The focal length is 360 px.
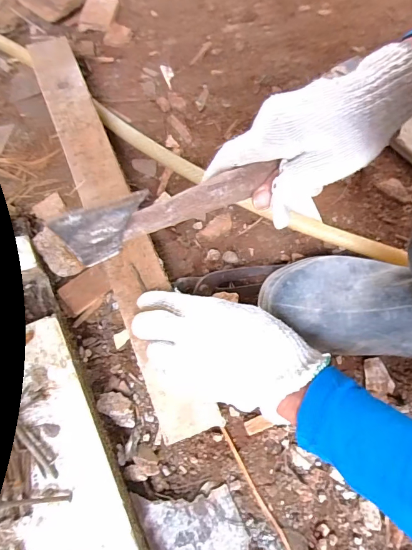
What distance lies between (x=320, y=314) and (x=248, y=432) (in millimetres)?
140

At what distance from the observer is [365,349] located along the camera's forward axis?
36.2cm

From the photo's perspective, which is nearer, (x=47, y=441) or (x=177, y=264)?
(x=47, y=441)

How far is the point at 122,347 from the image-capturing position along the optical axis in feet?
1.283

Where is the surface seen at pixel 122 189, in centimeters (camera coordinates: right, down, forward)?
(-9.5, -9.8, 41.0)

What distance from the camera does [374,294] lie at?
35.8 cm

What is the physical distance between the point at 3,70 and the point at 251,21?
0.401 meters

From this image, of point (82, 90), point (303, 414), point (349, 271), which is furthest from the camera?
point (82, 90)

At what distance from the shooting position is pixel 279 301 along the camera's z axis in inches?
14.47

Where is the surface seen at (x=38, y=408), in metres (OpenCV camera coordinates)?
(-0.149, 0.119, 0.320)

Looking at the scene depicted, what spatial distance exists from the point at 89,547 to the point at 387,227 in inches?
18.33

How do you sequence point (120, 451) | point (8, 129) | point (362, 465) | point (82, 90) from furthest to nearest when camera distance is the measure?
point (8, 129) → point (82, 90) → point (120, 451) → point (362, 465)

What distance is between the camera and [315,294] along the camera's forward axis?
0.374m

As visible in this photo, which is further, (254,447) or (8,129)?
(8,129)

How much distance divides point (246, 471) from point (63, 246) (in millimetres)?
299

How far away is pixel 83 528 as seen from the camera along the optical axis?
0.288 metres

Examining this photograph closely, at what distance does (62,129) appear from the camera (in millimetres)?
436

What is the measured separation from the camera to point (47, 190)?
1.508ft

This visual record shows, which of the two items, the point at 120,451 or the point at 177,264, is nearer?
the point at 120,451

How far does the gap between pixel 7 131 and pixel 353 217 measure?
19.09 inches

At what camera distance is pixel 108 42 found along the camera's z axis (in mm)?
574

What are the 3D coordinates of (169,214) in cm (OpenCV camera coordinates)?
(-2.7, -4.4, 26.5)

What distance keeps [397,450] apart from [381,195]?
0.347 meters
